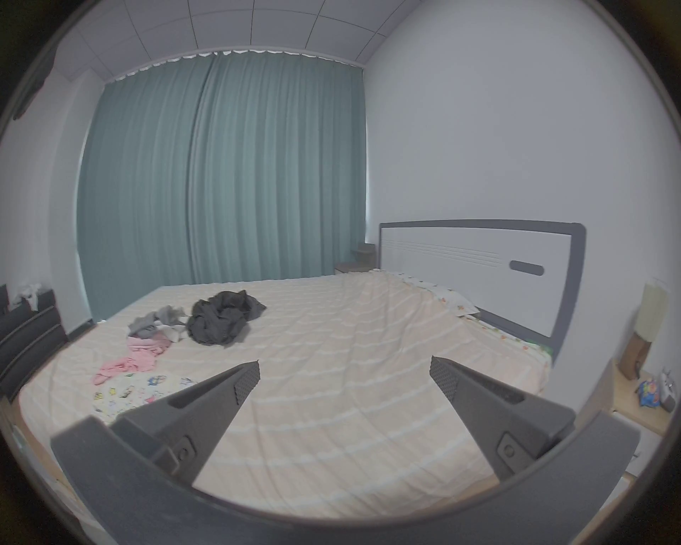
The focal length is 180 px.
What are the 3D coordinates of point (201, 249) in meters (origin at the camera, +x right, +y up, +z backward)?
(-1.271, 0.215, -1.441)

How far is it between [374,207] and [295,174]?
32.62 inches

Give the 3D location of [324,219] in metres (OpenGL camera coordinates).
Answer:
(-0.158, 0.534, -1.807)

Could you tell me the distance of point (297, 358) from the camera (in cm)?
52.3

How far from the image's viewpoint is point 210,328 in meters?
0.54

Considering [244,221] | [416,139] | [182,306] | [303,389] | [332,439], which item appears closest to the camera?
[332,439]

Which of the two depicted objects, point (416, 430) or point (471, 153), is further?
point (471, 153)

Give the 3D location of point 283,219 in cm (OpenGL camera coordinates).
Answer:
(-53.9, 50.3, -166.5)

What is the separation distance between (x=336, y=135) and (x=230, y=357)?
2.08m

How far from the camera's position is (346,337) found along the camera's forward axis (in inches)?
24.85

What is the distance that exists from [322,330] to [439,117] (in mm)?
1380

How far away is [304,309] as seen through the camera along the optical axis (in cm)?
88.0

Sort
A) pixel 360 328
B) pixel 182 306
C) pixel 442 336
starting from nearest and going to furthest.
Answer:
pixel 442 336 < pixel 360 328 < pixel 182 306

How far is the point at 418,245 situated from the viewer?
1.20 m

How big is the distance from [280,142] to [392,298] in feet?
5.60

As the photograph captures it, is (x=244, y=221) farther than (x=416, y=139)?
Yes

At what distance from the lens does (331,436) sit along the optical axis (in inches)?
10.69

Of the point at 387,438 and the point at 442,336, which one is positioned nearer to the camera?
the point at 387,438

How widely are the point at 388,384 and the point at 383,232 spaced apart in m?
1.39

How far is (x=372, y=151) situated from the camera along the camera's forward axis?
1.67 metres

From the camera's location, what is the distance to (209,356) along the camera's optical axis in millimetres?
489

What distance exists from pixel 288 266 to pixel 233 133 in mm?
1402

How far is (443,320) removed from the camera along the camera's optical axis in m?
0.64
